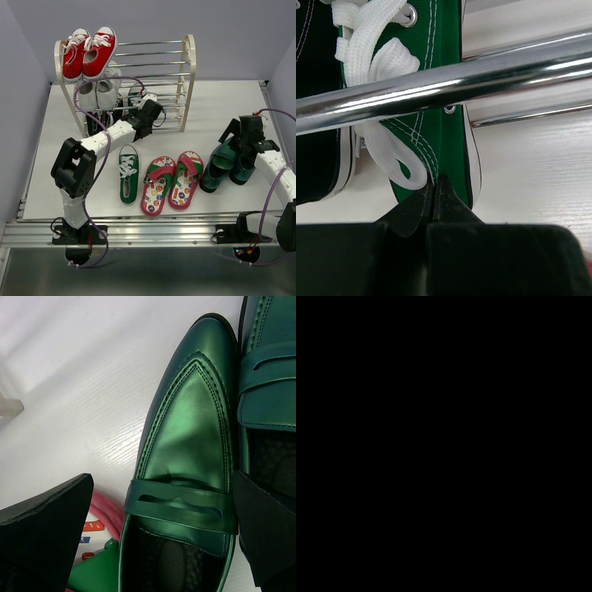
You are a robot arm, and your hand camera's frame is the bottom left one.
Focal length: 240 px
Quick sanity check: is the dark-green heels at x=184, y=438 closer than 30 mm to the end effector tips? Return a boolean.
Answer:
False
